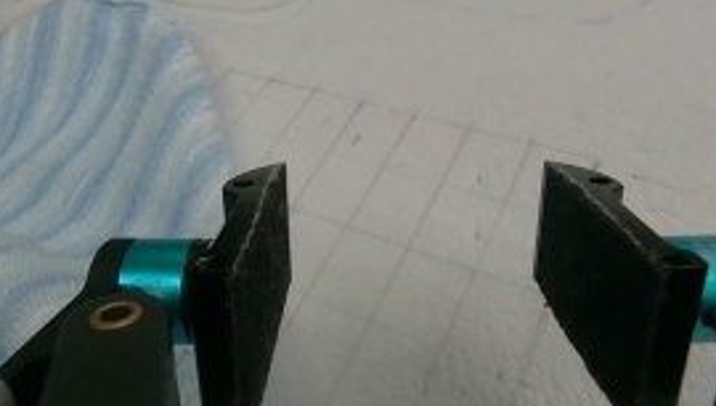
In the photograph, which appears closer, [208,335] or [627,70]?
[208,335]

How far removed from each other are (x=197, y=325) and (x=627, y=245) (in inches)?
2.19

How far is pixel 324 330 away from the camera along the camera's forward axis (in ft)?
0.492

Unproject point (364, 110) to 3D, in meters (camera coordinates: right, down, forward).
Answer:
(0.002, -0.032, 0.196)

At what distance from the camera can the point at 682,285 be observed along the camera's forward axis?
6.8 cm

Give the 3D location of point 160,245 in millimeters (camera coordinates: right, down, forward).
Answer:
(-28, 6, 80)

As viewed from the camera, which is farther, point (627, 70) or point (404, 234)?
point (627, 70)

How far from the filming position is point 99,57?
217 millimetres

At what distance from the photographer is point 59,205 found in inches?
7.41

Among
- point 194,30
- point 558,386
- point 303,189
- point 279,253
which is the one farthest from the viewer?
point 194,30

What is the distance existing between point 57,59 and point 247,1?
0.081m

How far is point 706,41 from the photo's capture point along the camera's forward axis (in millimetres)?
189

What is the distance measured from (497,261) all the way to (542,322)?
0.065ft

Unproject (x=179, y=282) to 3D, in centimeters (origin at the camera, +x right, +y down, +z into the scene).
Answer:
(-2.3, 1.0, 7.5)

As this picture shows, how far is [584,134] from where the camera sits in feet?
0.571

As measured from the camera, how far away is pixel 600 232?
81 millimetres

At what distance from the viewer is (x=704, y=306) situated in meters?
0.074

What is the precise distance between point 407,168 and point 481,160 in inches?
0.89

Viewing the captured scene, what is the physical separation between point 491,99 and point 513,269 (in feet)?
0.209

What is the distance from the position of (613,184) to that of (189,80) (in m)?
0.159

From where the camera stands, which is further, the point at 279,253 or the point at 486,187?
the point at 486,187

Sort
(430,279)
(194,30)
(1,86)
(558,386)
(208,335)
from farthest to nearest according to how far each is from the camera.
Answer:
(194,30) → (1,86) → (430,279) → (558,386) → (208,335)

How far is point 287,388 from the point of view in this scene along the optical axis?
142mm
